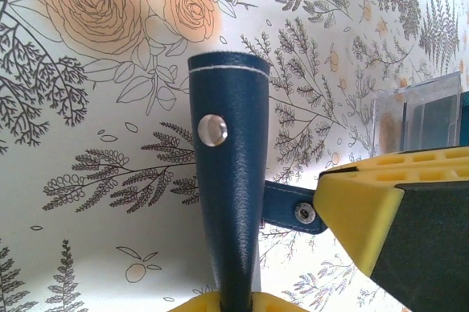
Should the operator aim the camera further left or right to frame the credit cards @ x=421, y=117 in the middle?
right

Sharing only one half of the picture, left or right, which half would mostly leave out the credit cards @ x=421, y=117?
left

